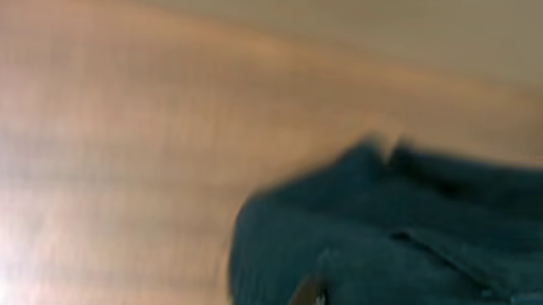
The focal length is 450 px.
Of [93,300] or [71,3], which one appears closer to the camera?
[93,300]

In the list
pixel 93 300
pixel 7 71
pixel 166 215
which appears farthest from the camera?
pixel 7 71

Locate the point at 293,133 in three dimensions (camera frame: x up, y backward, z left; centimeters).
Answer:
(2.3, -53.8, -2.7)

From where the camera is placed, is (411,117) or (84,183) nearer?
(84,183)

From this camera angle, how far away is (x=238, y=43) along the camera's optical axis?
0.59 metres

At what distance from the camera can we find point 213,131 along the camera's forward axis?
521 millimetres

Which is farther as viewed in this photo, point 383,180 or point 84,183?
point 383,180

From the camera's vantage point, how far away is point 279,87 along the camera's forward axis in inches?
22.33

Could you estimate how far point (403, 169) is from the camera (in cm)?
53.8

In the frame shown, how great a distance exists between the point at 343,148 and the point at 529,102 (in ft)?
1.08

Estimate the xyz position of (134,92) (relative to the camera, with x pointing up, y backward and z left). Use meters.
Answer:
(0.067, -0.529, 0.150)

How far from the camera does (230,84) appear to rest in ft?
1.83

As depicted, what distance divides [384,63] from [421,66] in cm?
5.8

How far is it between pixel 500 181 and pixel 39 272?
0.51 meters

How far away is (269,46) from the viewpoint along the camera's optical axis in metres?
0.59

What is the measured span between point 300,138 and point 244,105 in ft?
0.25

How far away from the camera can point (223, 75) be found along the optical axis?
1.838 feet

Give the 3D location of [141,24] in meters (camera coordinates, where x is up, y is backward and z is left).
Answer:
(0.157, -0.575, 0.157)

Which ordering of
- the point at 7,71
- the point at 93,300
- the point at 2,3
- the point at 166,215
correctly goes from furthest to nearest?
the point at 2,3, the point at 7,71, the point at 166,215, the point at 93,300

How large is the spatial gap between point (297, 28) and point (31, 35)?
30.5cm

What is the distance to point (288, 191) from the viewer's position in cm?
49.7

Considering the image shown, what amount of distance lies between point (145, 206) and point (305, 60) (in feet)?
0.90

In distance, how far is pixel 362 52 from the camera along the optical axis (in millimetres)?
618
